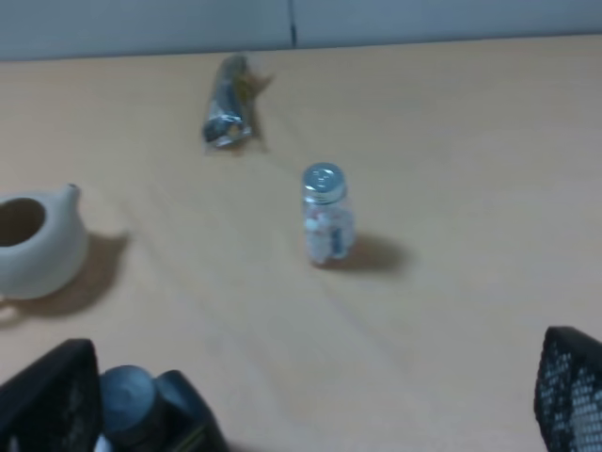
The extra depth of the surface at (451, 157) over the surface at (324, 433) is 6.2 in.
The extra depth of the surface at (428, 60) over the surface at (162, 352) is 8.3 in.
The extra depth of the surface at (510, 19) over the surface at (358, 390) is 9.8 in.
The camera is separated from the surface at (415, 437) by 14.6 in.
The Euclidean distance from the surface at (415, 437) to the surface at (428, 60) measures 16.3 in.
